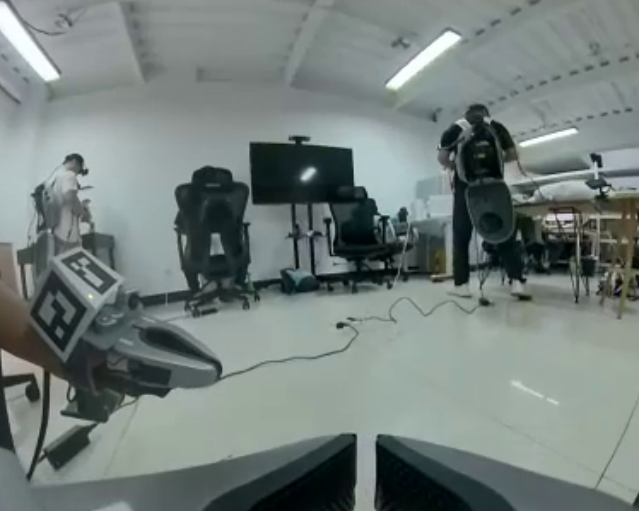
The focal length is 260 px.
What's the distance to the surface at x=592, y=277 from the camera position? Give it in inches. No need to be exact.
100 inches.
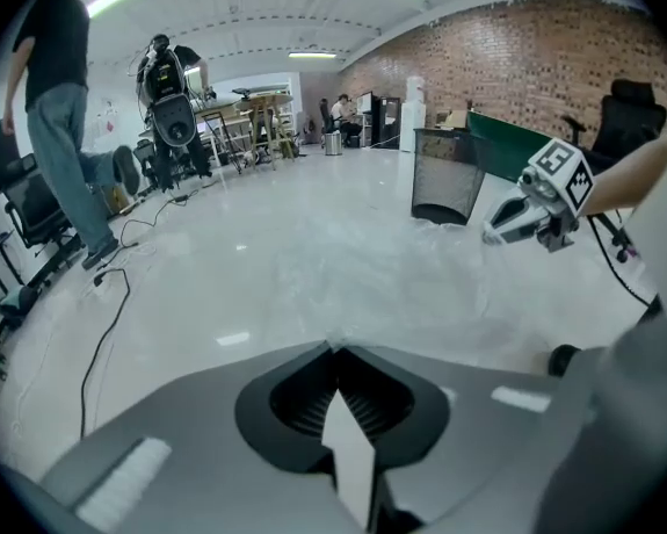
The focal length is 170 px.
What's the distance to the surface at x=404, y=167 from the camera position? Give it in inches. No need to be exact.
50 inches.
